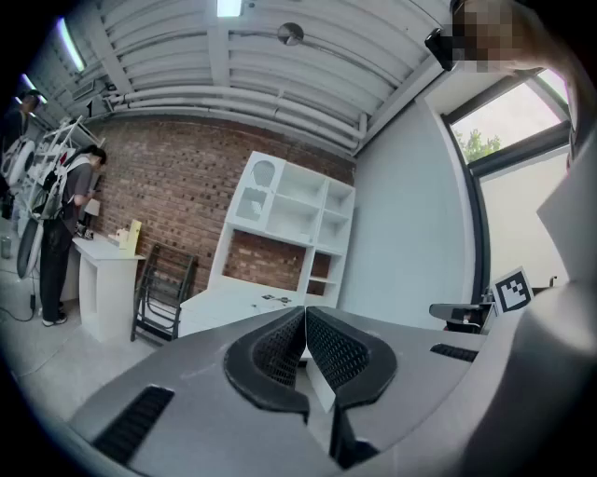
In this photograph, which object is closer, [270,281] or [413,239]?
[413,239]

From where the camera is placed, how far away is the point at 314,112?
3.717 ft

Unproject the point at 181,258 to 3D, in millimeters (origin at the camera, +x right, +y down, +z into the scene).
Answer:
(-1130, 204, 1078)

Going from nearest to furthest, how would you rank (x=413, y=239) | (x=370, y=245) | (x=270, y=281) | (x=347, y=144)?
(x=413, y=239) → (x=370, y=245) → (x=270, y=281) → (x=347, y=144)

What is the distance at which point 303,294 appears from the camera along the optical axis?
1.048 metres

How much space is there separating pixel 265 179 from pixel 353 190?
2.689ft

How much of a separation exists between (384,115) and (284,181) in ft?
4.242

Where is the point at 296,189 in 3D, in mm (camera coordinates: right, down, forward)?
(-60, -474, 1371)

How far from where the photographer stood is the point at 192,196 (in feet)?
3.822

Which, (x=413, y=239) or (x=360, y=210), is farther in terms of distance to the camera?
(x=360, y=210)

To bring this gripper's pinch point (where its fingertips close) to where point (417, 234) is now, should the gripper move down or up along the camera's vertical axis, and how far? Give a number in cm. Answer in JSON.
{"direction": "up", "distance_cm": 6.9}

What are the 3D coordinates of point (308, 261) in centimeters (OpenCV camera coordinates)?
(5.1, 20.5, 116.0)

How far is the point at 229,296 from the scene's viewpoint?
86.9 centimetres

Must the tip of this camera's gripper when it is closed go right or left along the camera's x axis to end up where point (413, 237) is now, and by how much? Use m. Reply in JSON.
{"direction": "right", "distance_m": 0.723}

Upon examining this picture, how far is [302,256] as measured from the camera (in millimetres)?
1398

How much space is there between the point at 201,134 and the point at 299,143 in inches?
47.50

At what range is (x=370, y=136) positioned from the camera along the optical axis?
1.369 m

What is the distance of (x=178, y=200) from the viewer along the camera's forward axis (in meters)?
1.117

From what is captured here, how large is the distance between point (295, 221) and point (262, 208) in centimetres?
40.2

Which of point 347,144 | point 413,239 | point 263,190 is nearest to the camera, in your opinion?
point 413,239

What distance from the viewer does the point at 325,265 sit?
4.577 feet

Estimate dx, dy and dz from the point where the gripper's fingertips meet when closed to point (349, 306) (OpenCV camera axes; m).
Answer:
(0.427, 0.590, 1.084)

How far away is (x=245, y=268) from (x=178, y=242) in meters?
0.707

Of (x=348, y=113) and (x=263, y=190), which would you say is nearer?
(x=263, y=190)

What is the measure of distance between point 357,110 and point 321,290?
7.094 ft

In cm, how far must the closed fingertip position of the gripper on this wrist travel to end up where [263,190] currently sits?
106.7

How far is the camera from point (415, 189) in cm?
82.9
